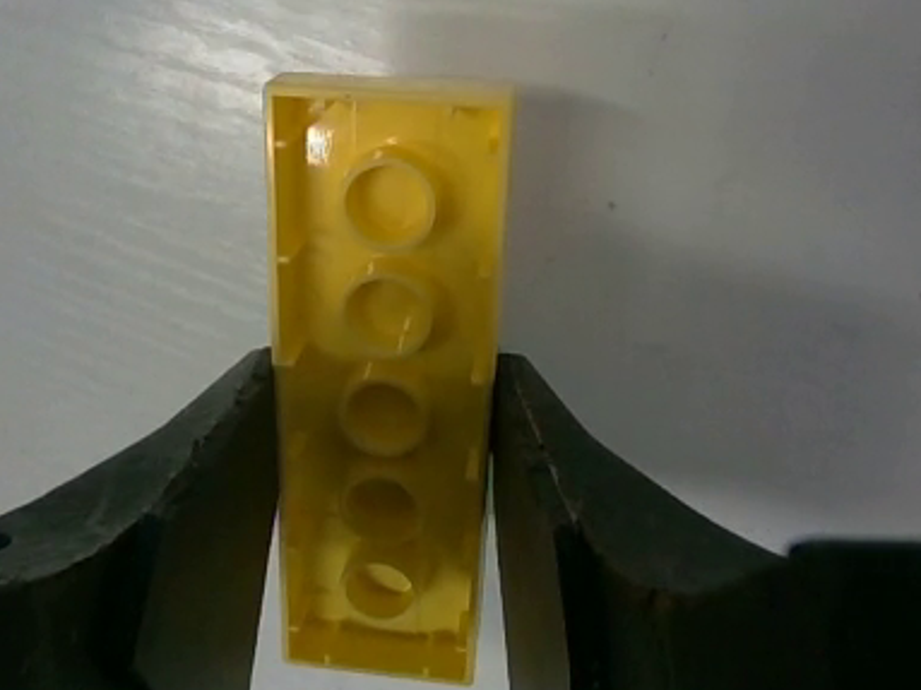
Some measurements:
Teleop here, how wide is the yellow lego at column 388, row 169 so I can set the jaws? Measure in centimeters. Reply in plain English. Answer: Measured across, the yellow lego at column 388, row 169 comes to 3.0 centimeters.
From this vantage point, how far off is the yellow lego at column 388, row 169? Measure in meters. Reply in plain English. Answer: From where the picture was taken, the yellow lego at column 388, row 169 is about 0.124 meters away.
